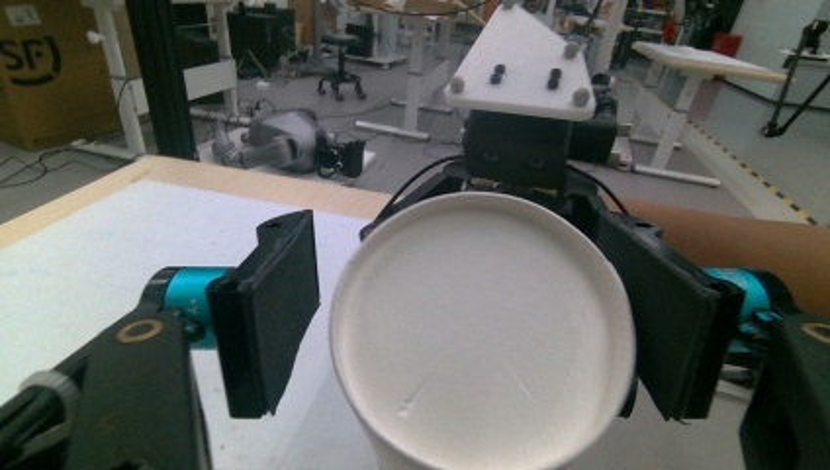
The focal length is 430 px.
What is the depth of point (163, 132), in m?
1.258
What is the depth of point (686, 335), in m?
0.076
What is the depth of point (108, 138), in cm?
224.6
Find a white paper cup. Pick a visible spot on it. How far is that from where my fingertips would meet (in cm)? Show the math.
Where the fingertips would meet: pixel (453, 241), depth ~ 11.2 cm
White paper cup: pixel (482, 329), depth ~ 8.9 cm
Ahead = object depth - fingertip depth = 8.9 - 11.2 = -2.3 cm
Right of the fingertips ~ 0.4 cm
Down from the fingertips ~ 1.8 cm
Distance = sqrt(ahead**2 + right**2 + down**2) = sqrt((-2.3)**2 + 0.4**2 + 1.8**2) = 2.9 cm
